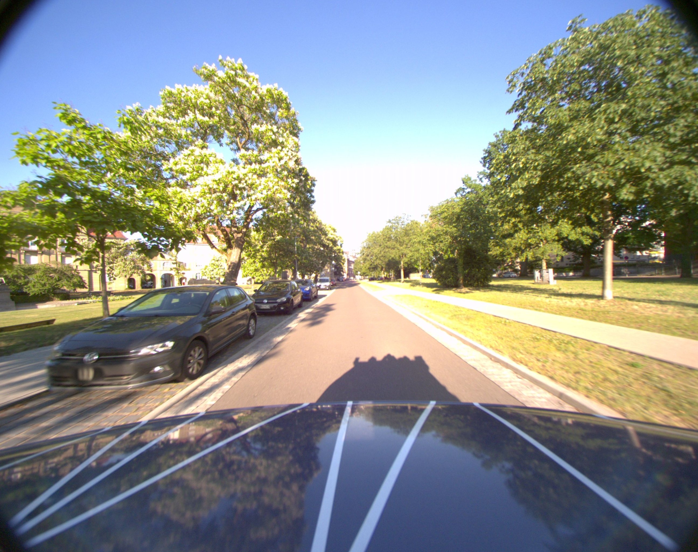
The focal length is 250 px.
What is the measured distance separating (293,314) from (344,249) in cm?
5561

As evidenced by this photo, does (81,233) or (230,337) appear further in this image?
(81,233)

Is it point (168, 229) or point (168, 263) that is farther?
point (168, 263)

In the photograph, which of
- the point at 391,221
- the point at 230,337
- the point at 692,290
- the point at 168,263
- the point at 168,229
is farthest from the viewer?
the point at 168,263

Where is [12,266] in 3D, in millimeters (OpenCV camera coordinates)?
(-9425, -347, 6845)

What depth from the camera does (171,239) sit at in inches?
376

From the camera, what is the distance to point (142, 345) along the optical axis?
11.1ft

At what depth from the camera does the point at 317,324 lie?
8.69 meters

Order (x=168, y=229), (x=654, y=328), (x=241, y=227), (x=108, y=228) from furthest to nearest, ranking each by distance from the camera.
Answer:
(x=241, y=227), (x=168, y=229), (x=108, y=228), (x=654, y=328)

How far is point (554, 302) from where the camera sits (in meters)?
9.61

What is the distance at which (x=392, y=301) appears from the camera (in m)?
15.2

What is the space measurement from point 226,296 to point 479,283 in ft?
63.9

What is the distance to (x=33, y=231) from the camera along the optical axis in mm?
6771

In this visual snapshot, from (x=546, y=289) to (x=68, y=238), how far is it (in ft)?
77.9

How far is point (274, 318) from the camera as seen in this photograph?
1032 cm

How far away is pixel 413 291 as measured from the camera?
21955 mm

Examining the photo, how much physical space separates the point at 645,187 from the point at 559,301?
19.2 ft

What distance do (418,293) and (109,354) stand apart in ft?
61.1

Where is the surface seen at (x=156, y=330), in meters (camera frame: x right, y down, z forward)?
(-3.00, 0.80, 3.78)

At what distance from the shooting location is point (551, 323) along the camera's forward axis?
6741 millimetres

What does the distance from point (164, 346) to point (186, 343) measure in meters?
0.28

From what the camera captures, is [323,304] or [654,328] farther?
[323,304]

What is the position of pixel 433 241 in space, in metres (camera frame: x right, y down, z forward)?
(6.38, -2.86, 18.73)
